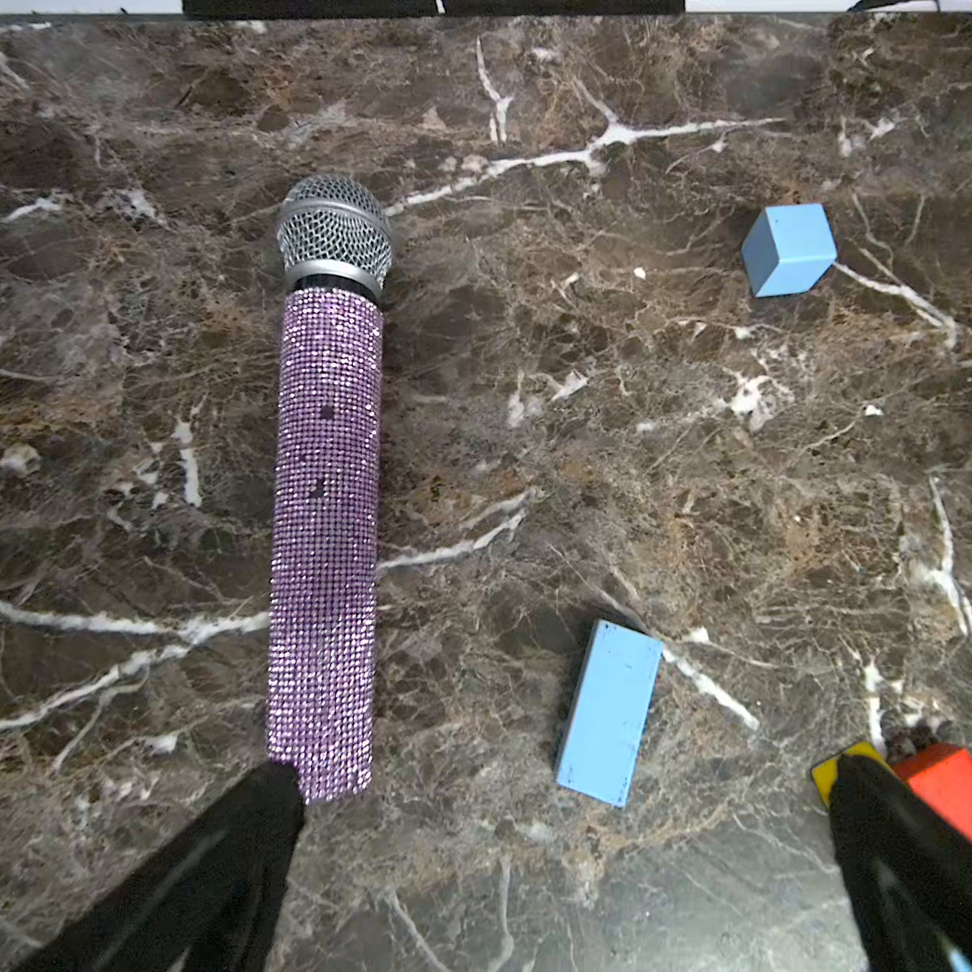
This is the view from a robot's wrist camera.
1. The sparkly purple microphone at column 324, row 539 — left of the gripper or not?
Yes.
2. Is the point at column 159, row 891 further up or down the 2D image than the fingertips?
Down.
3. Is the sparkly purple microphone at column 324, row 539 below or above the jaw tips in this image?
Above.
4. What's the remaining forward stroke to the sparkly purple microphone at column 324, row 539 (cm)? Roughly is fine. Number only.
11
